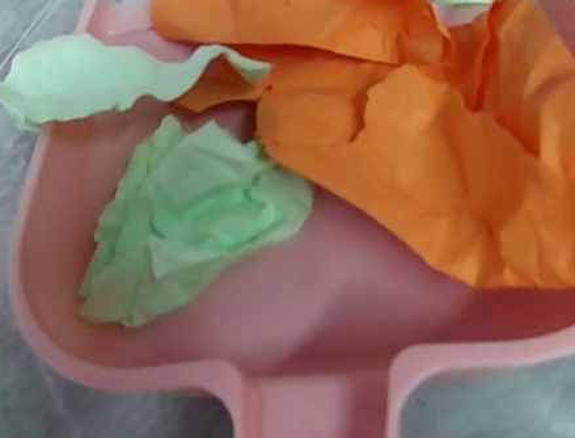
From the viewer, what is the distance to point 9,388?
141 mm

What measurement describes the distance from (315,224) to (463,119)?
44mm

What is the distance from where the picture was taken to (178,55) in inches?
5.81

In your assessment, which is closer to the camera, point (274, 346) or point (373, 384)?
point (373, 384)

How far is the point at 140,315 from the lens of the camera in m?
0.123

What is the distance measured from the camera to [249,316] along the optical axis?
0.125 m

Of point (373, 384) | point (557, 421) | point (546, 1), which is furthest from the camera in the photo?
point (546, 1)

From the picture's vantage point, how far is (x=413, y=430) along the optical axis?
0.388 feet

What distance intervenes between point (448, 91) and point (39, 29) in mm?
148

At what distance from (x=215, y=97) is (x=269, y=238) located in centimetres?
3.9

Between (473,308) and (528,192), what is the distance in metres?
0.035

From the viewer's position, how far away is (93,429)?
0.133 meters

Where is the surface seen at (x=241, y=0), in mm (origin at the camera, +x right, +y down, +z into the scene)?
(-13, -57, 135)

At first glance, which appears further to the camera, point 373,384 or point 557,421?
point 557,421

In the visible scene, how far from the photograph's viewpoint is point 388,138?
0.111m

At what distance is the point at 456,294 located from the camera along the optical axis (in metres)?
0.116

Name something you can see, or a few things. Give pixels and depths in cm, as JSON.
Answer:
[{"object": "large creased orange sheet", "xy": [477, 193], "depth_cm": 9.9}, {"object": "pink plastic dustpan", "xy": [333, 324], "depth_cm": 12.2}, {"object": "wrinkled mint wad", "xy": [189, 213], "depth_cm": 12.5}, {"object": "flatter mint strip", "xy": [104, 81], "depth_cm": 13.4}]

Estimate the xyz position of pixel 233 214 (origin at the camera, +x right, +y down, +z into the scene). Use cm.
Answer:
(-1.2, -0.1, 12.4)
